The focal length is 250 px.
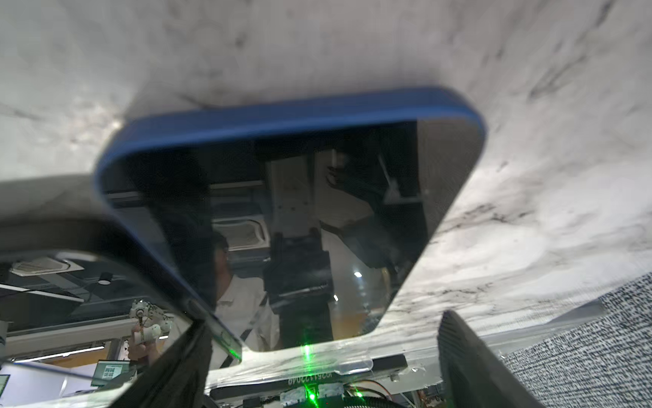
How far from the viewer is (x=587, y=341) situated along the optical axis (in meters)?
0.316

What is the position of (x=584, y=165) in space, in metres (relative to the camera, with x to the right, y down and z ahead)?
(0.076, -0.011, 0.080)

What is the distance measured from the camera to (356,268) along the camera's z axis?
91 millimetres

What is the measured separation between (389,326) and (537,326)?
20.2 cm

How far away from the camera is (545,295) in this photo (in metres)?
0.193

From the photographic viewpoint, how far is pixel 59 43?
0.033 meters

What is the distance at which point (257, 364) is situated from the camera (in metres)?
0.208

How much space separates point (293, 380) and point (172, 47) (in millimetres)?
309

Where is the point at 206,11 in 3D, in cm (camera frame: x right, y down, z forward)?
(-1.7, -2.6, 3.4)

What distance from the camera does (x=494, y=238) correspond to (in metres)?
0.108

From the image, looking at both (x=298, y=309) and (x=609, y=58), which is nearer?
(x=609, y=58)

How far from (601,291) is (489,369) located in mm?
219

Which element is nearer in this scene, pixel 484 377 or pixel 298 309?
pixel 484 377

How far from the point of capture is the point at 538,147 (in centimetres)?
7.0

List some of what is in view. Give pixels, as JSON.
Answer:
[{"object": "blue-edged phone", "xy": [310, 191]}]

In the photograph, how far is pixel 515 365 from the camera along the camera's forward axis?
1.402 feet

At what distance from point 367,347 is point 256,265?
0.626 ft

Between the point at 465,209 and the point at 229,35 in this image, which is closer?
the point at 229,35
